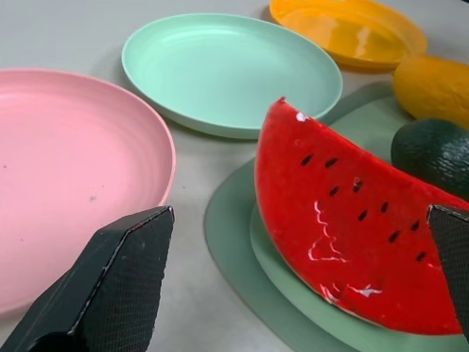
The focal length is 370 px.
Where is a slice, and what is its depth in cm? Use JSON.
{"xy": [344, 215], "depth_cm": 18.0}
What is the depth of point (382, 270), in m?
0.175
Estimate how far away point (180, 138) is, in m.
0.271
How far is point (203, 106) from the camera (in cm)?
29.8
